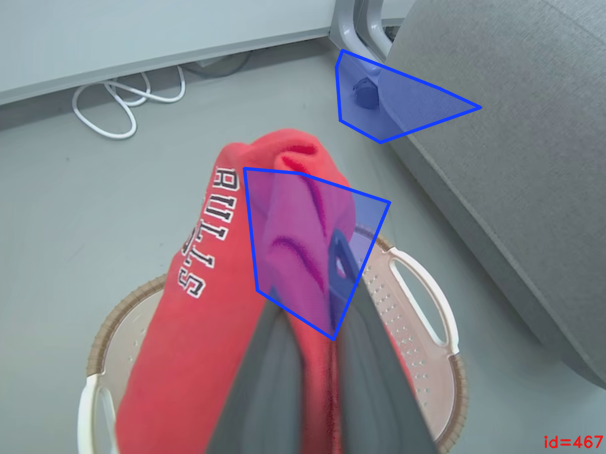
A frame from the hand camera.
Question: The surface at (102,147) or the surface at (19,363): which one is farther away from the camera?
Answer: The surface at (102,147)

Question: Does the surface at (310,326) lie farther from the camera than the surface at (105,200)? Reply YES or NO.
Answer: NO

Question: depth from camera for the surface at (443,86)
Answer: 37.0 centimeters

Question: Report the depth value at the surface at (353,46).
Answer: 63.6 centimeters

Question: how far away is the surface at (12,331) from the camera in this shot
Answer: 39.3 centimeters

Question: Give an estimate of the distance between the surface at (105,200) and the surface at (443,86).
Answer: 51.3 centimeters

